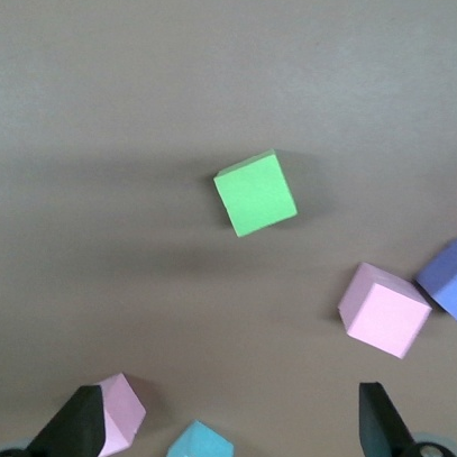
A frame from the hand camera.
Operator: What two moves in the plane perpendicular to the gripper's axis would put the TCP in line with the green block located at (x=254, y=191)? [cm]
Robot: right: 0.7 centimeters, up: 6.9 centimeters
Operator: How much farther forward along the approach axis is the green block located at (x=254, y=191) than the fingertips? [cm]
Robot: 24.4 centimeters
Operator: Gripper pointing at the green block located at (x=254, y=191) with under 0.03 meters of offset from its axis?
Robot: no
